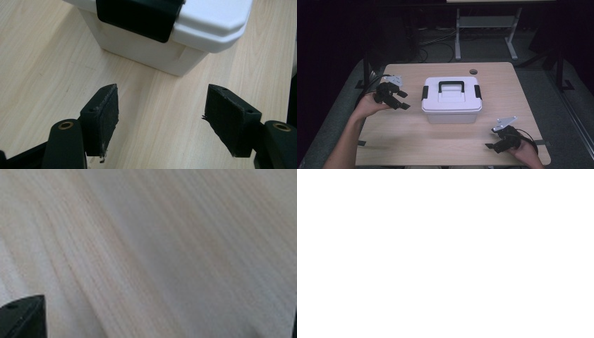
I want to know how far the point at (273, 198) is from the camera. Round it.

14 centimeters

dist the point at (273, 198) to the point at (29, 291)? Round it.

10 centimeters

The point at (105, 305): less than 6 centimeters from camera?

no

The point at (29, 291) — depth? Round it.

12 centimeters

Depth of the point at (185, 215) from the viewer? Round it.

14 centimeters

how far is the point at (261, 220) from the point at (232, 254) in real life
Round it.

2 centimeters

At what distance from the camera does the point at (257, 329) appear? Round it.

12 centimeters

